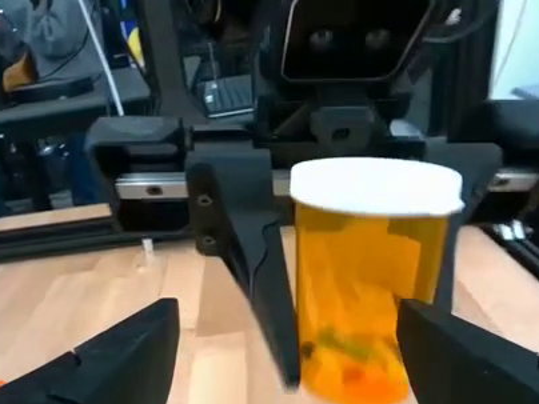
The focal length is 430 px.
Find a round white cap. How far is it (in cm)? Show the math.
Location: (358, 186)
Opposite edges: (290, 183), (460, 190)
Span in pixels = sqrt((460 - 290)**2 + (190 - 183)**2) = 170 px
True span ~ 4.3 cm
Distance from the camera = focal length * true span / span in pixels = 430 * 4.3 / 170 = 10.9 cm
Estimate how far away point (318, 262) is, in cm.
12.2
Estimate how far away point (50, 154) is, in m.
2.26
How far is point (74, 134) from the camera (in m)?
0.88
